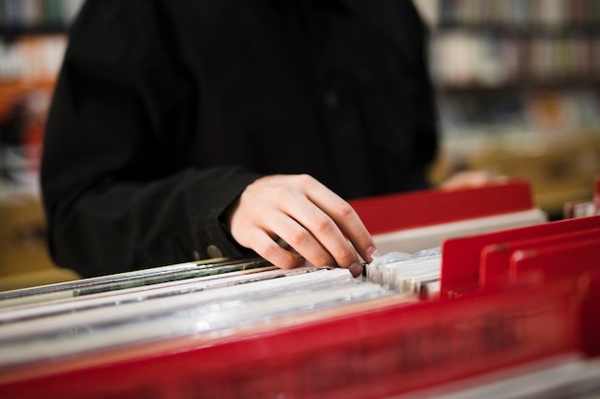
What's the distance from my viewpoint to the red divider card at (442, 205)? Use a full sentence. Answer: The distance from the camera to the red divider card at (442, 205) comes out to 45.4 in.
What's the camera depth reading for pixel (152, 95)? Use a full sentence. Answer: From where the picture was taken, pixel (152, 95) is about 57.9 in away.
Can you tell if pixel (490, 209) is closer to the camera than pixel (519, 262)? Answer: No
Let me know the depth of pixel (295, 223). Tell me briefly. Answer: Pixel (295, 223) sits 39.7 in from the camera.
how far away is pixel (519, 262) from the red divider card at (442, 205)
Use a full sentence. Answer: Pixel (519, 262) lies at a distance from the red divider card at (442, 205) of about 12.4 in.
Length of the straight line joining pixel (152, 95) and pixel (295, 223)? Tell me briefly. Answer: Pixel (152, 95) and pixel (295, 223) are 22.1 in apart.
